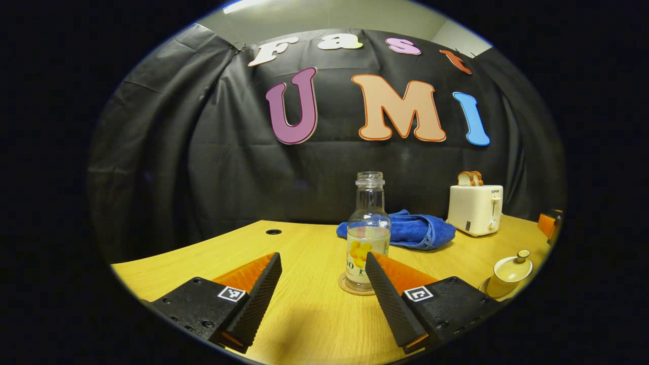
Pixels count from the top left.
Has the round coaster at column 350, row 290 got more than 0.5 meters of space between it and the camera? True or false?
false
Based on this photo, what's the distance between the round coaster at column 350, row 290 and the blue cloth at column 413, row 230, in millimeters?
My estimate is 227 millimeters.
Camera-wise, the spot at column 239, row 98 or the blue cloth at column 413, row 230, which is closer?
the blue cloth at column 413, row 230
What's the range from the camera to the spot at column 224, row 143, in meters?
Its depth is about 0.558 meters.
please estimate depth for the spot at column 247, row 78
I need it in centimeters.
It's about 53.4 centimeters away.
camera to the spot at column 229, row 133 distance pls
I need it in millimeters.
Around 557 millimeters.
